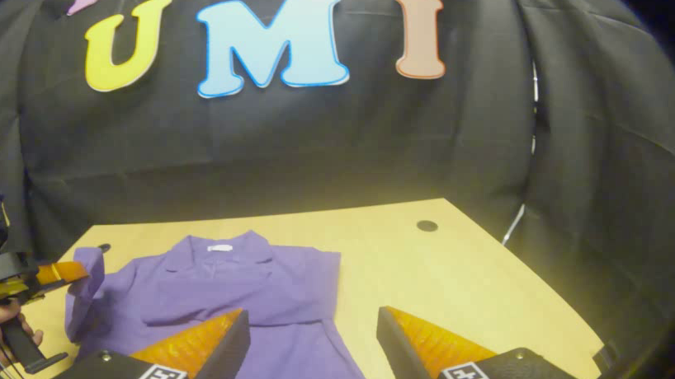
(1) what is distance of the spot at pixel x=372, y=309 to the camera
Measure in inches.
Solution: 14.3 inches
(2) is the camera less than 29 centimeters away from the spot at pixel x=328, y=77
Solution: nope
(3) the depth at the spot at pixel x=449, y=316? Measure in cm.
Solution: 33.5 centimeters
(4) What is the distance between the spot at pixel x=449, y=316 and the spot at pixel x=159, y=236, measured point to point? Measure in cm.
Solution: 65.4 centimeters
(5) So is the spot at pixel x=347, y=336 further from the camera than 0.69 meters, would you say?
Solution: nope
